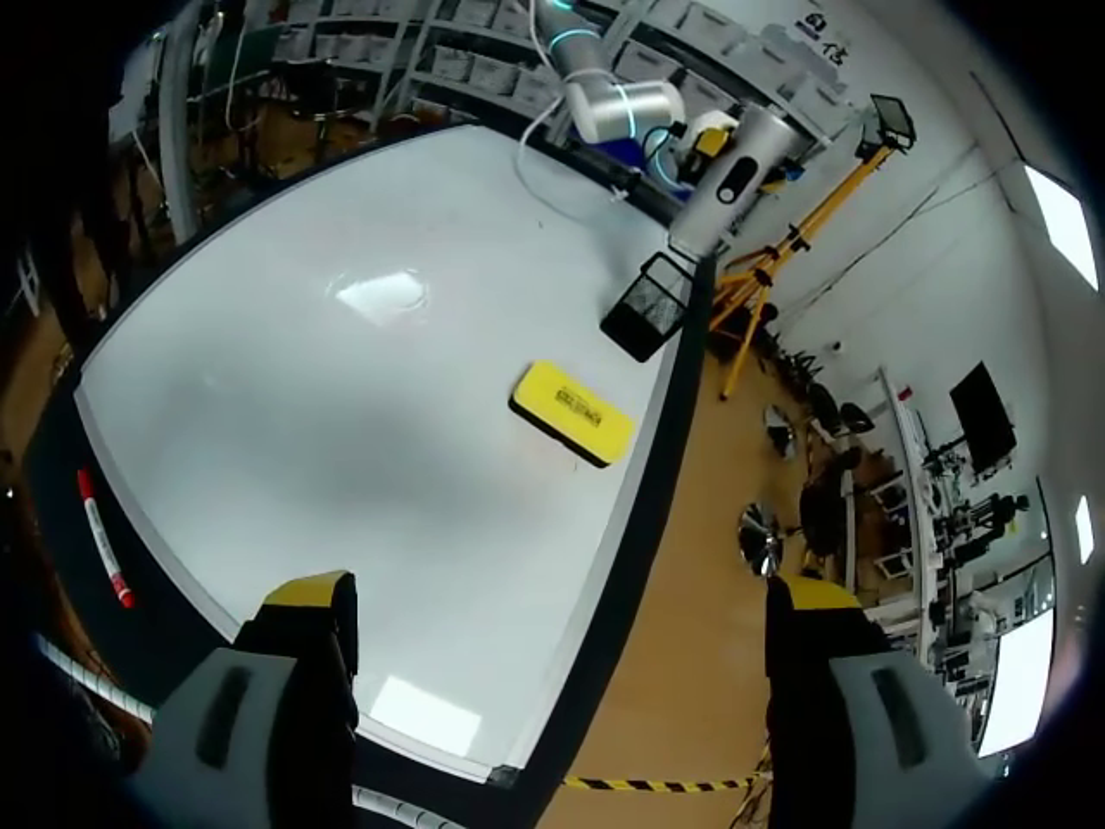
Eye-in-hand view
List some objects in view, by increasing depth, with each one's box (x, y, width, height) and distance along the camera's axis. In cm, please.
1. yellow whiteboard eraser: [509, 361, 125, 107]; 31.3 cm
2. black mesh pen holder: [601, 252, 91, 111]; 37.7 cm
3. yellow tripod: [710, 143, 191, 256]; 164.0 cm

